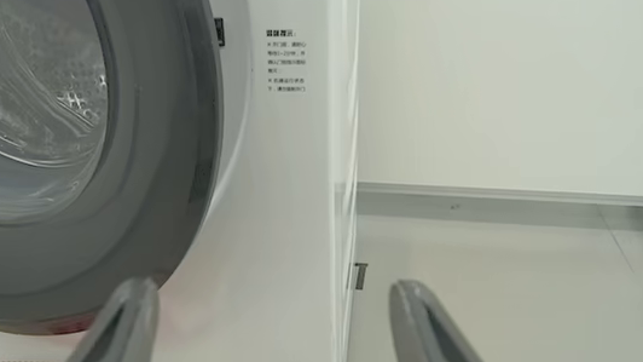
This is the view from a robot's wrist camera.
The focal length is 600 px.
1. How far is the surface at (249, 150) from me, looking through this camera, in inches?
17.4 in
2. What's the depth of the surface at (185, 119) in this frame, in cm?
37.4 cm
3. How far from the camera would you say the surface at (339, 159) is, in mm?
474 mm
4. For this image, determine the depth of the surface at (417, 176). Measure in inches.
41.3 in
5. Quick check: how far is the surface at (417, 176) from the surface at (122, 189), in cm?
70.1 cm
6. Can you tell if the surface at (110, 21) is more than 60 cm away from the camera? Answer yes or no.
No
